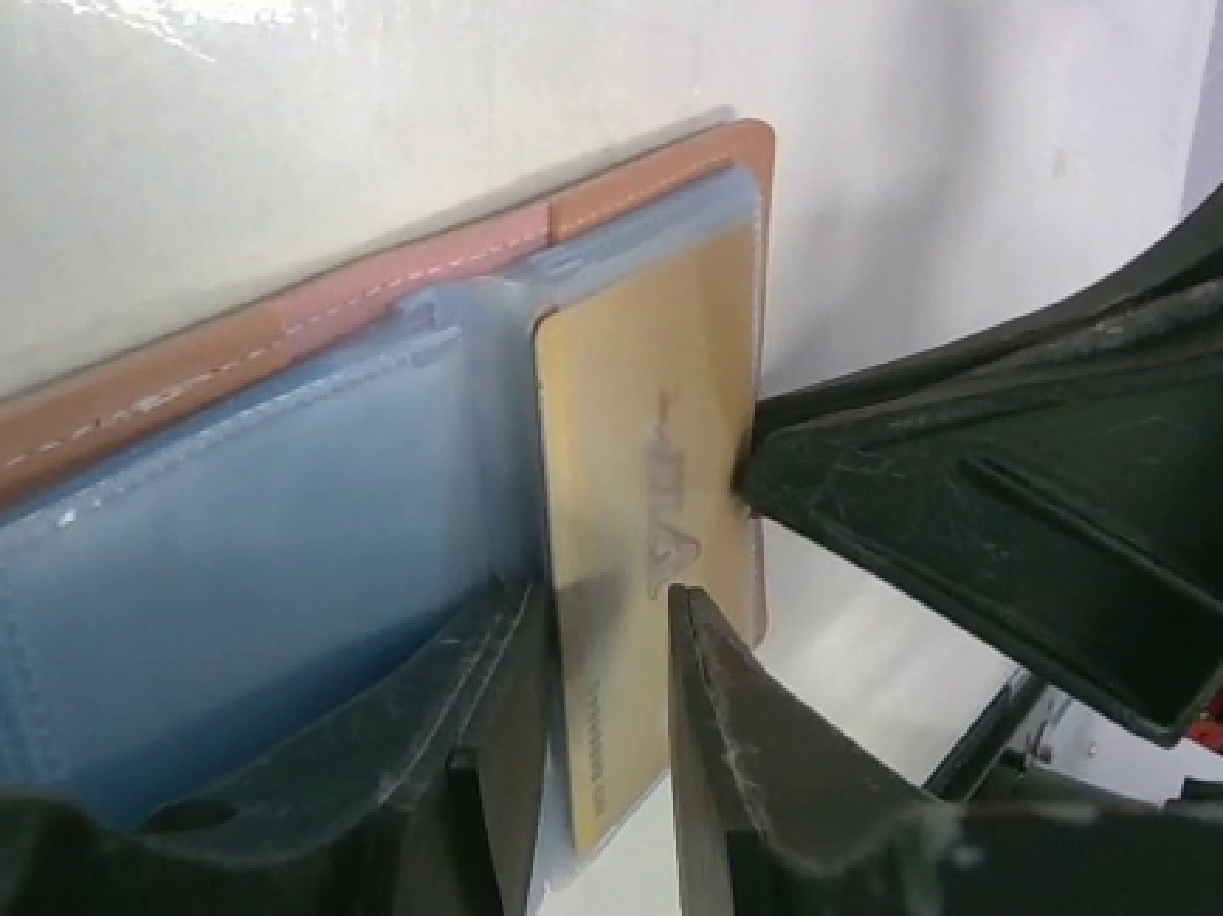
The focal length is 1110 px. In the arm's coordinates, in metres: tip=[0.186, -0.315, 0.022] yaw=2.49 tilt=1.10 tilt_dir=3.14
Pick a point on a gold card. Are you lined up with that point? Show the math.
Gold card: pixel (643, 364)
Where the gripper would land, going straight down: (571, 585)
Gap right in the picture ≈ 0.017 m
Gap up in the picture ≈ 0.028 m
Picture right, in the arm's axes = (cos(yaw), sin(yaw)) = (cos(2.49), sin(2.49)) = (-0.795, 0.606)
Picture up, in the arm's axes = (-sin(yaw), cos(yaw)) = (-0.606, -0.795)
Move = gap right × picture right + gap up × picture up = 0.017 × (-0.795, 0.606) + 0.028 × (-0.606, -0.795) = (-0.030, -0.012) m
New position = tip + move = (0.186, -0.315) + (-0.030, -0.012) = (0.156, -0.327) m
Distance to move = √((-0.030)² + (-0.012)²) = 0.032 m
Lined up (within 0.02 m)? 0.032 ≥ 0.02, so no
